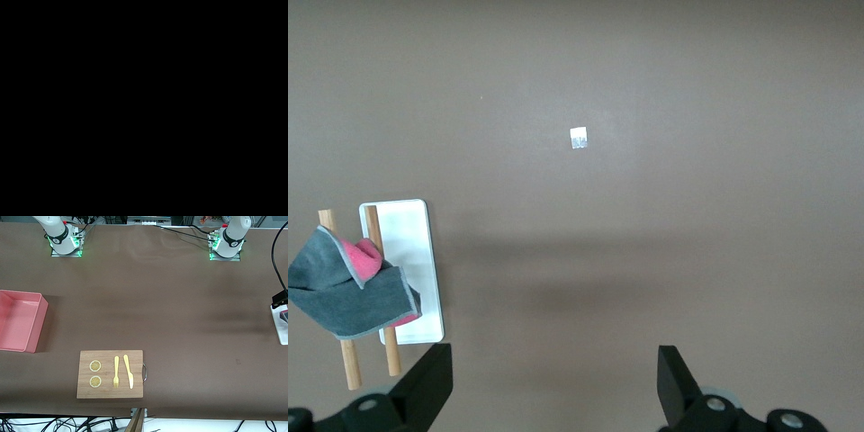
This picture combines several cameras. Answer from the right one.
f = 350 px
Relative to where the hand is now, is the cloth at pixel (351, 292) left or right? Confirmed: left.
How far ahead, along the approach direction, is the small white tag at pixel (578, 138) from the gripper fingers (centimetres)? 39.2 centimetres more.
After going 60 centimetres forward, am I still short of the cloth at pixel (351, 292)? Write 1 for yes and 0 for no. 0
